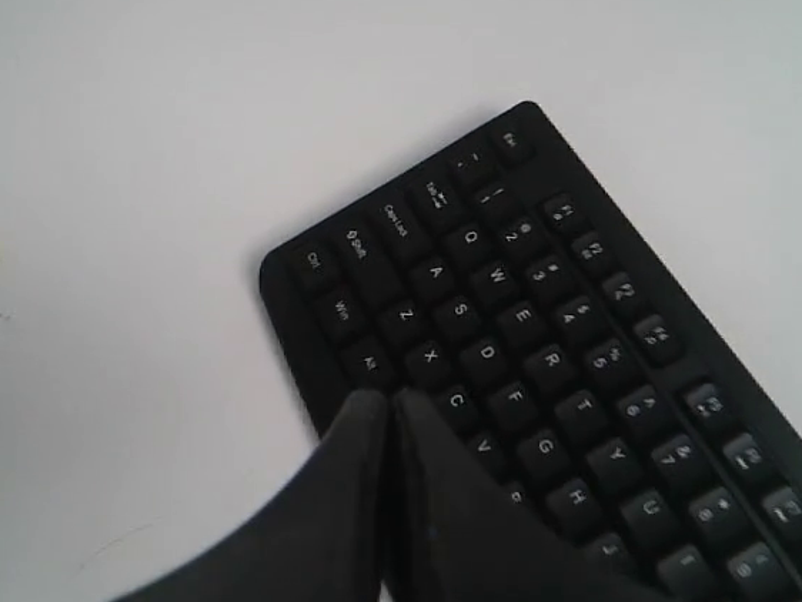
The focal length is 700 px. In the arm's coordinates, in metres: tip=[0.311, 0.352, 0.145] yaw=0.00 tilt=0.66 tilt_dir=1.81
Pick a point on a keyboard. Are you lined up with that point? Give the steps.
Keyboard: at (567, 353)
Going straight down, the gripper lands at: (447, 482)
Gap right in the picture: about 0.045 m
Gap up in the picture: about 0.046 m
Picture right, in the arm's axes = (cos(yaw), sin(yaw)) = (cos(0.00), sin(0.00)) = (1.000, 0.000)
Picture up, in the arm's axes = (-sin(yaw), cos(yaw)) = (0.000, 1.000)
Move = gap right * picture right + gap up * picture up = 0.045 * (1.000, 0.000) + 0.046 * (0.000, 1.000) = (0.045, 0.046) m
Target = tip + move = (0.311, 0.352) + (0.045, 0.046) = (0.356, 0.398) m
Length of the move = sqrt(0.045^2 + 0.046^2) = 0.064 m
Lined up (within 0.02 m)? 0.064 >= 0.02, so no
